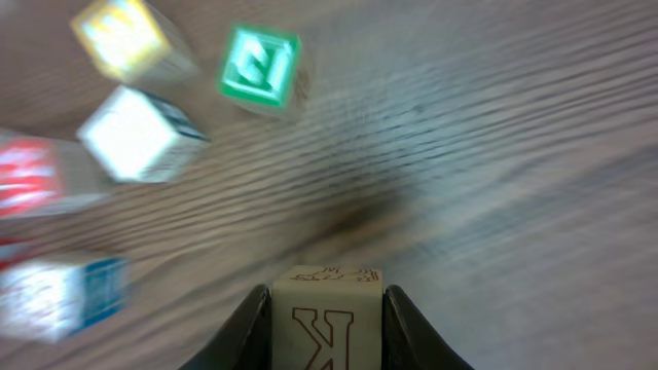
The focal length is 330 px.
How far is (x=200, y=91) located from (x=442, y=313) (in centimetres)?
15.9

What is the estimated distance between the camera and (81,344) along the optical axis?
0.178 m

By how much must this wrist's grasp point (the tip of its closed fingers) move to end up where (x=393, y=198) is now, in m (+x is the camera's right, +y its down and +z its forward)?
(0.031, -0.028, 0.060)

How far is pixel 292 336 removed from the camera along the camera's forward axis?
8.5 cm

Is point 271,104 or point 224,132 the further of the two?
point 224,132

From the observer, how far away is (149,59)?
5.73 inches

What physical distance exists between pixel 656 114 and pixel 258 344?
17.9 cm

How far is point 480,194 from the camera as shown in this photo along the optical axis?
0.149 meters

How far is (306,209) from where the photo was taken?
0.528 ft

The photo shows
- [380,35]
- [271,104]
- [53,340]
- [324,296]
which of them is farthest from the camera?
[53,340]

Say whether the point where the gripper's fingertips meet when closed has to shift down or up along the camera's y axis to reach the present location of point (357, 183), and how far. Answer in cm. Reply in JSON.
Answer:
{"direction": "up", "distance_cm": 3.5}

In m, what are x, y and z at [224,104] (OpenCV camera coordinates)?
(-0.051, -0.040, 0.169)

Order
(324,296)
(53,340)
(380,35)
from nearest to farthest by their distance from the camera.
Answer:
(324,296), (380,35), (53,340)

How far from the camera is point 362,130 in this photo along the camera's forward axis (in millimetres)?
158

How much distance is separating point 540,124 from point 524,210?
3.8cm

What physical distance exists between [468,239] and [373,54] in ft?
0.315

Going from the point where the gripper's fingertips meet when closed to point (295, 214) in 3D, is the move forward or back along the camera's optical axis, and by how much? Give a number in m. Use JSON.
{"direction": "forward", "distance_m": 0.067}

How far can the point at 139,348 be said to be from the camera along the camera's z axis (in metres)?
0.173

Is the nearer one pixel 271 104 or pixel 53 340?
pixel 271 104

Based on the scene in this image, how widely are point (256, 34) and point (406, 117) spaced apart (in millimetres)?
75

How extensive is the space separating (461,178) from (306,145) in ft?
0.239

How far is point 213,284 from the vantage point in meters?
0.167

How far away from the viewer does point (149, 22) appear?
0.143m

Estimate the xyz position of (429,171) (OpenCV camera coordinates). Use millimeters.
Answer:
(47, -6, 153)

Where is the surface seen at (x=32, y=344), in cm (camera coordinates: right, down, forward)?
(-16.2, 8.9, 18.3)

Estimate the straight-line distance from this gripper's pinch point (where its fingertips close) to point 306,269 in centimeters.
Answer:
1.3

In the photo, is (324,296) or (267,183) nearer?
(324,296)
